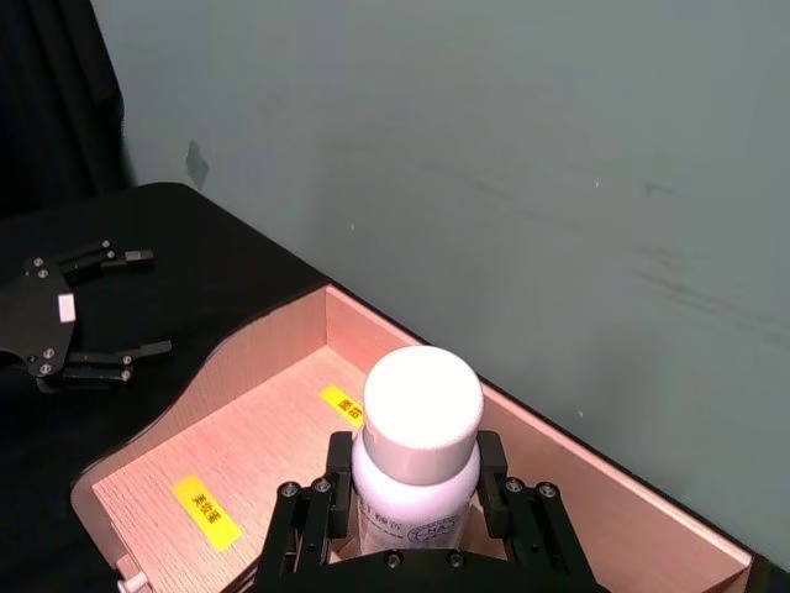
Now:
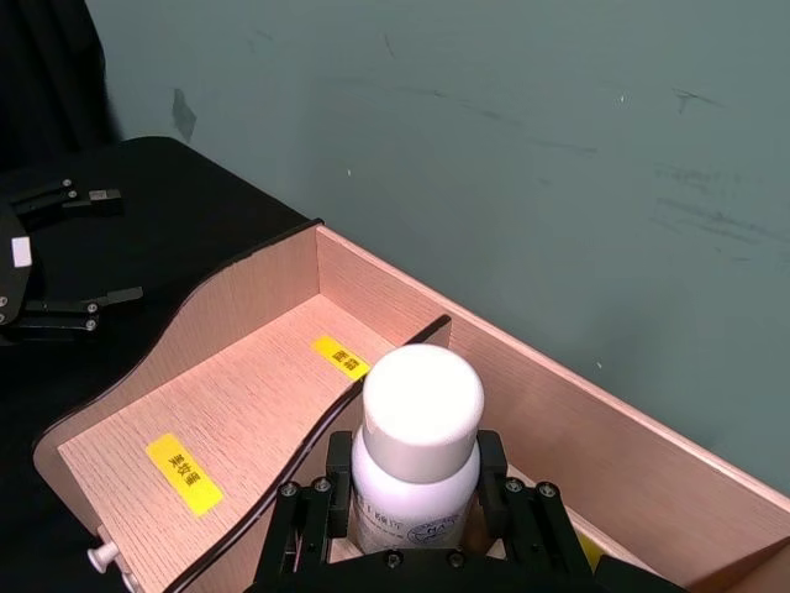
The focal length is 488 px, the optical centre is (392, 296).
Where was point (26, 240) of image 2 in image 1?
[70, 297]
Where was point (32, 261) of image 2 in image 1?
[75, 316]
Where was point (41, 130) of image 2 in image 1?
[60, 173]
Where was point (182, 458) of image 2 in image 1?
[204, 498]
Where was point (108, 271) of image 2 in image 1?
[124, 313]
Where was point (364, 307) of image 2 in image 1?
[368, 360]
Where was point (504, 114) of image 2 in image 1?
[495, 188]
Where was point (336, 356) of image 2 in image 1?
[341, 405]
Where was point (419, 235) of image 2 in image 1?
[416, 287]
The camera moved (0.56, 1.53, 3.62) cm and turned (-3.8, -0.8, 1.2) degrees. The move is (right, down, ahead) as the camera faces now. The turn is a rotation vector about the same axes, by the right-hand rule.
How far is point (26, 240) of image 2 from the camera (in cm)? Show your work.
Match in image 1: (70, 297)
Lens distortion: small
Corrected for the turn = (70, 297) rotated by (3.8, 0.8, -1.2) degrees = (79, 271)
Shift in x = 79 - 26 = 53 px
Pixels from centre = 79 - 392 = -313 px
Depth = (focal length * move right - pixels from centre * move ahead) / shift = (488 * 0.56 - (-313) * 3.62) / 53 = (273.28 - (-1133.06)) / 53 = 1406.34 / 53 = 26.5 cm
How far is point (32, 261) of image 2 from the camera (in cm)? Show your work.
Match in image 1: (75, 316)
Lens distortion: small
Corrected for the turn = (75, 316) rotated by (3.8, 0.8, -1.2) degrees = (85, 290)
Shift in x = 85 - 32 = 53 px
Pixels from centre = 85 - 392 = -307 px
Depth = (focal length * move right - pixels from centre * move ahead) / shift = (488 * 0.56 - (-307) * 3.62) / 53 = (273.28 - (-1111.34)) / 53 = 1384.62 / 53 = 26.1 cm
